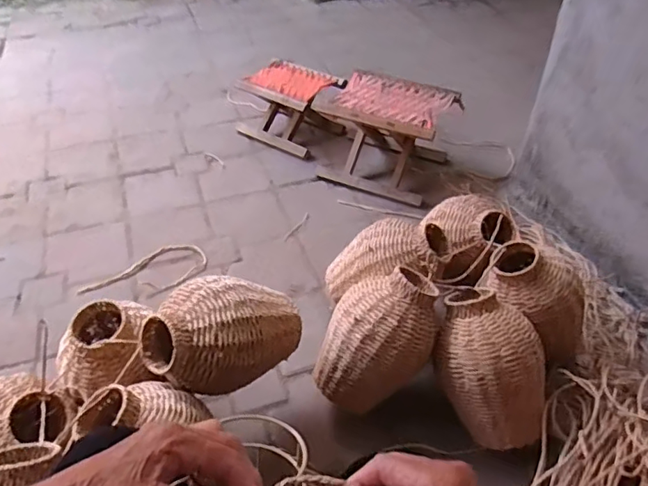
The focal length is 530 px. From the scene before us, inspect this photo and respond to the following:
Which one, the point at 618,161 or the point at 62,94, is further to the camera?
the point at 62,94

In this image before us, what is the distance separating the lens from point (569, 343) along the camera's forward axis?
1058mm

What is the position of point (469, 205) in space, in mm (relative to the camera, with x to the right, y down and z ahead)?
(299, -77, 1098)

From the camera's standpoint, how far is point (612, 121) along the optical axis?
3.747 ft

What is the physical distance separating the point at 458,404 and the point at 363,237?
0.36 m

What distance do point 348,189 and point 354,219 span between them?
0.17m

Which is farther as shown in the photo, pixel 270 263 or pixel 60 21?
pixel 60 21

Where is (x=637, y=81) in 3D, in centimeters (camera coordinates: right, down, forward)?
(62.5, -32.3, 106.9)

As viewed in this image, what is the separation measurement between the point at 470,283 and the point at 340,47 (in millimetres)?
1670

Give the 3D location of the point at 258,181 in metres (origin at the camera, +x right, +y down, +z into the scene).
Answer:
(-0.194, -0.183, 1.574)

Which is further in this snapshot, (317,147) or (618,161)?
(317,147)

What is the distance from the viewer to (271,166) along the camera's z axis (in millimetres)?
1624

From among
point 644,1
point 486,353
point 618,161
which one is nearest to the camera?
point 486,353

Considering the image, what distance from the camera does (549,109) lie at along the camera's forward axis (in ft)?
4.41

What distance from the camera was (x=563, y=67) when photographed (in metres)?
1.27

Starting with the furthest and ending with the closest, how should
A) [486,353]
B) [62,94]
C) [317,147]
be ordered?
1. [62,94]
2. [317,147]
3. [486,353]

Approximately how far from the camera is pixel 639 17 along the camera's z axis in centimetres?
104.1

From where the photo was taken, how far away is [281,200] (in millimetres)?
1507

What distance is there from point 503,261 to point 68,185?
1204 millimetres

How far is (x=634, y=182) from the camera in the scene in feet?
3.77

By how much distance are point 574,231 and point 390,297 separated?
2.436ft

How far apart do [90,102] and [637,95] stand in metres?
1.71

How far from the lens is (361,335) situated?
2.844ft
